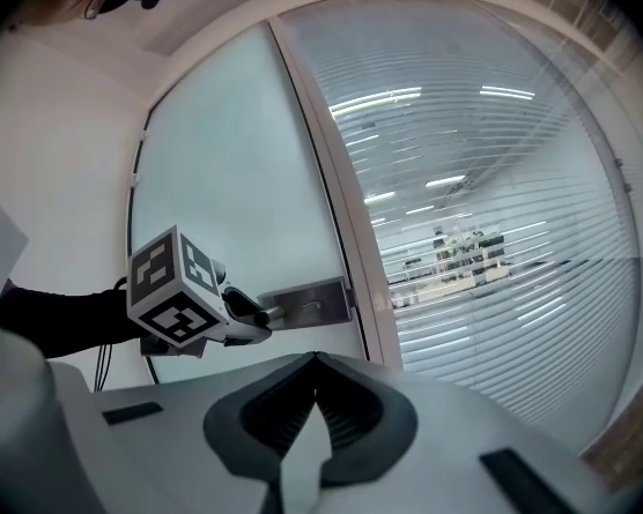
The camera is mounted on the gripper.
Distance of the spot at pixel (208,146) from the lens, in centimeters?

Around 43.8 cm.

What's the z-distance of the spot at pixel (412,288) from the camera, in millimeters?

Around 283 mm.

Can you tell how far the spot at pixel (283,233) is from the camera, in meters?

Around 0.353 m.

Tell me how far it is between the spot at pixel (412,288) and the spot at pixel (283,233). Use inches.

Around 10.5 in.

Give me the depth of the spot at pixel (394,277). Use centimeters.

Around 28.9 cm.

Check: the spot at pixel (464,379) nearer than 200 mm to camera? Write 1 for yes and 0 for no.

0

